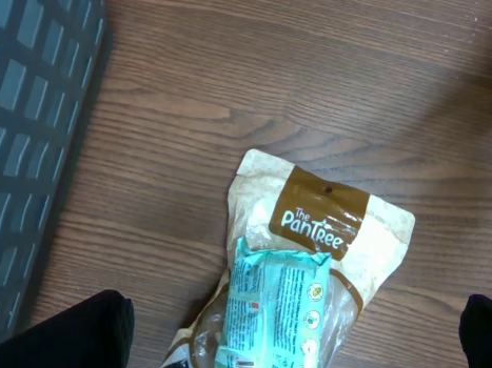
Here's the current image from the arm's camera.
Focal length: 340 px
the small teal packet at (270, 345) ahead of fingertips along the gripper's axis ... 10 centimetres
Tool tip up/down in camera frame to the small teal packet ... down
the small teal packet horizontal side vs hand ... left
